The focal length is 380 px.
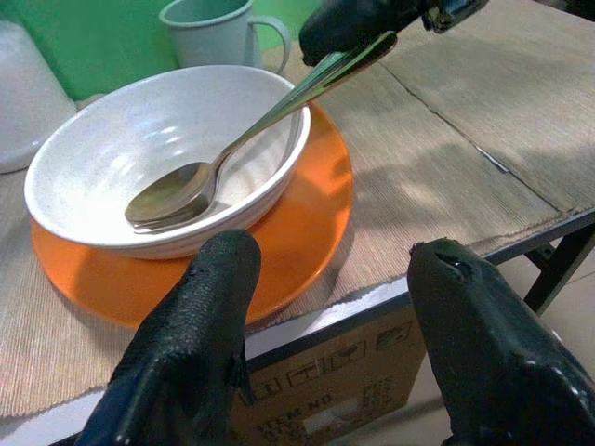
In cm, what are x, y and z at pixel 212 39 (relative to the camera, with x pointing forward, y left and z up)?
(31.5, 7.4, 15.3)

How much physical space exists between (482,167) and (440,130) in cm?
5.0

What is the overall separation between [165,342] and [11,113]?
34.6 centimetres

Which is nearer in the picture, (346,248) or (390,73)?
(346,248)

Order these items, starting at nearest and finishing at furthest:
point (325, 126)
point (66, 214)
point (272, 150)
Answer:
1. point (66, 214)
2. point (272, 150)
3. point (325, 126)

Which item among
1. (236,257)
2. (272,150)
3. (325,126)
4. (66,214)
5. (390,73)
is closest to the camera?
(236,257)

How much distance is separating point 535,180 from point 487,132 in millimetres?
58

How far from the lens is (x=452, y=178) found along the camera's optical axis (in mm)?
257

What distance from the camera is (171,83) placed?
26.4 cm

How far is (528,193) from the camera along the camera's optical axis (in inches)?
9.52

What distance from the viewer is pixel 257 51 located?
1.120 ft

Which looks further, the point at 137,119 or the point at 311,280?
the point at 137,119

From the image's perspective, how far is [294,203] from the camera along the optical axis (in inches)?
9.51

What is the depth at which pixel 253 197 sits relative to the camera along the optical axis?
0.172m

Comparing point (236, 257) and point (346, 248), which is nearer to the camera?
point (236, 257)

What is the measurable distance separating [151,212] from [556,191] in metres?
0.255

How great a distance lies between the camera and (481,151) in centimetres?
27.4

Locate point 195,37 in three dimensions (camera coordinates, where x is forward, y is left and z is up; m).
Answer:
(0.314, 0.088, 0.155)

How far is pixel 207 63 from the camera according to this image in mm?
333

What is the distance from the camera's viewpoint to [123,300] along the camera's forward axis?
20.7 centimetres

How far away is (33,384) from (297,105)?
20.2 centimetres

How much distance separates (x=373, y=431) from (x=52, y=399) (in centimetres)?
77.7

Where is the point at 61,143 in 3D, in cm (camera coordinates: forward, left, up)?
(22.5, 14.3, 4.7)
